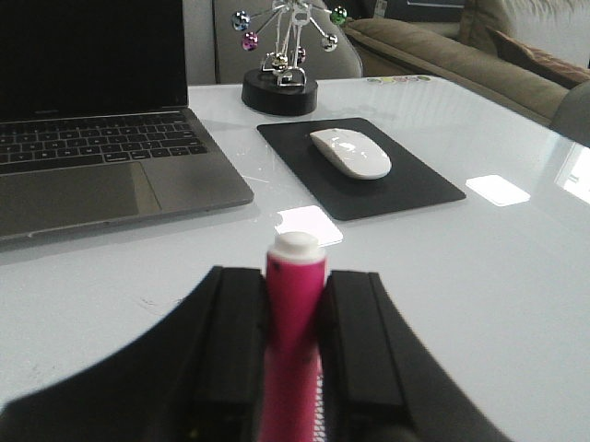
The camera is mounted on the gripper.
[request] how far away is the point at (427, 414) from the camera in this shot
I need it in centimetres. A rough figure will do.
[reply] roughly 7 cm
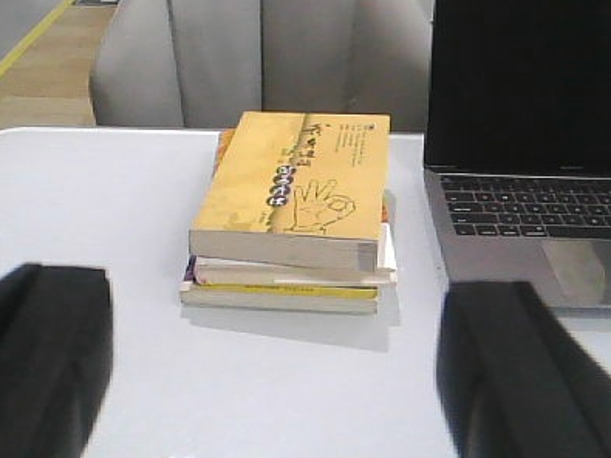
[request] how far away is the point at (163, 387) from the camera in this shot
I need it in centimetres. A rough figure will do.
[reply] roughly 54 cm
